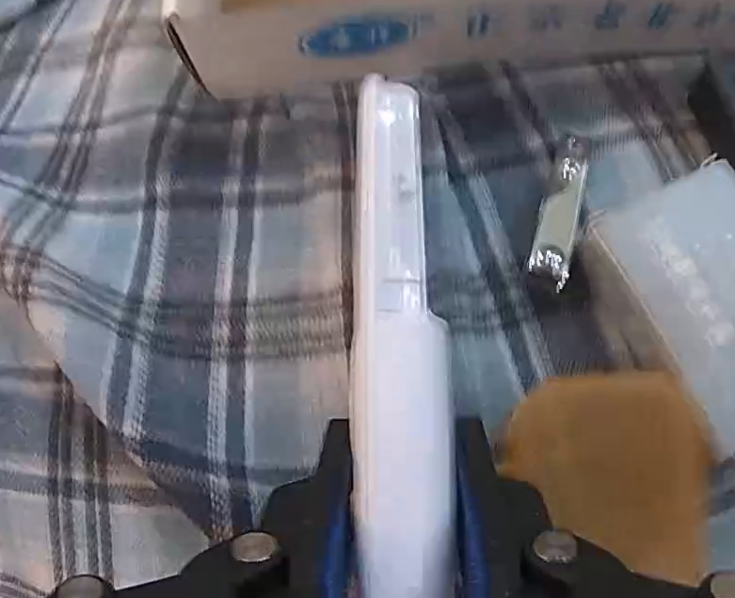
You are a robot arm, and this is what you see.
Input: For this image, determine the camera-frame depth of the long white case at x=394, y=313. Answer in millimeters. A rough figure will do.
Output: 105
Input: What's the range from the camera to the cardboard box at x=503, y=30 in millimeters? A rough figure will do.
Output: 147
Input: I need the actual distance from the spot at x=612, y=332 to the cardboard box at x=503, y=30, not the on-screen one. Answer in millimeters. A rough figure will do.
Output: 88
